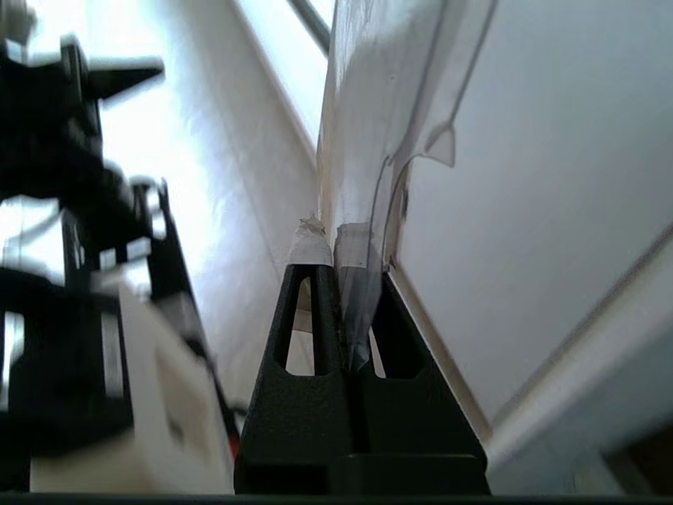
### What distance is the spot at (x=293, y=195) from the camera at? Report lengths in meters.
1.812

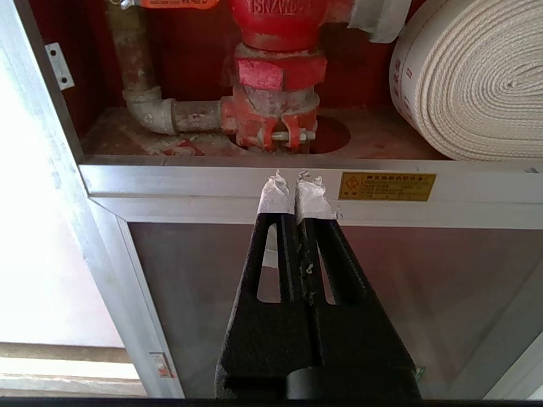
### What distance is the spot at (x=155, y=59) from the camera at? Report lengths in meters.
0.390

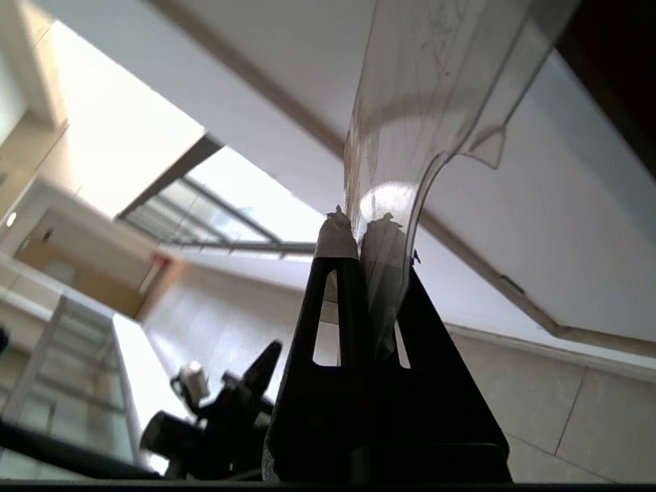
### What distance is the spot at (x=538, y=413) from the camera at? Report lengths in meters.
1.430

